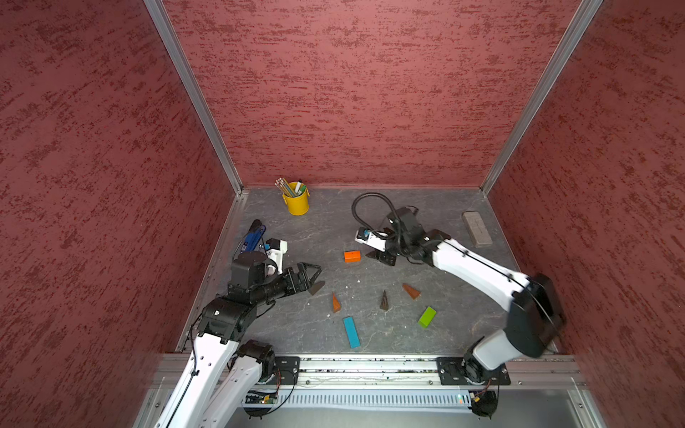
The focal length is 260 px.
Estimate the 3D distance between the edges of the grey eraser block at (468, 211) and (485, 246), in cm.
16.4
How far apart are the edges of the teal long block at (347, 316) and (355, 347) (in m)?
0.092
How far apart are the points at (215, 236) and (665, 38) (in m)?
1.440
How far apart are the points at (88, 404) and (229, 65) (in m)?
0.957
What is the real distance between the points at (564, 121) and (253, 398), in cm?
125.7
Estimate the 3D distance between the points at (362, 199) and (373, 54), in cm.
50.1
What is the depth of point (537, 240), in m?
0.928
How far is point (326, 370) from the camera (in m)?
0.767
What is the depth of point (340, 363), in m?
0.776
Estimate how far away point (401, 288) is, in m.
0.922
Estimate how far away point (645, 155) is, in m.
0.595
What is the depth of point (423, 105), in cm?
93.5
